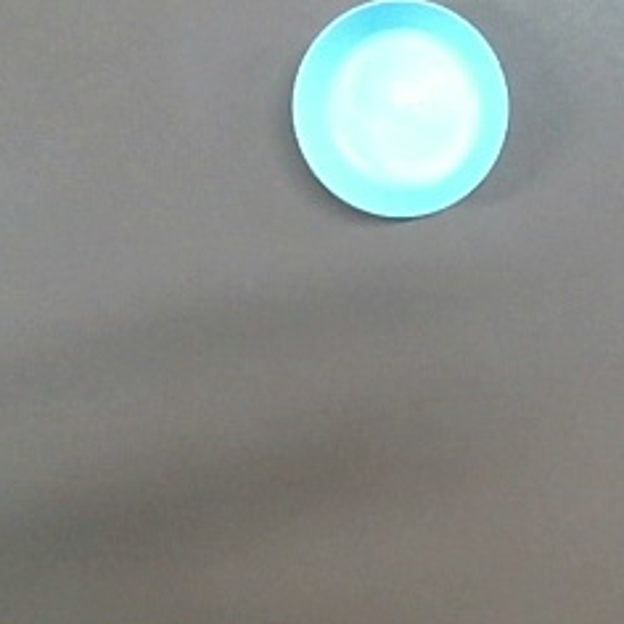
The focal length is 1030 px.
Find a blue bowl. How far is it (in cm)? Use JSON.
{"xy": [400, 107], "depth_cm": 60.3}
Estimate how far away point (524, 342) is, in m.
0.636
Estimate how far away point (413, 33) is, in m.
0.590
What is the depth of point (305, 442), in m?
0.650
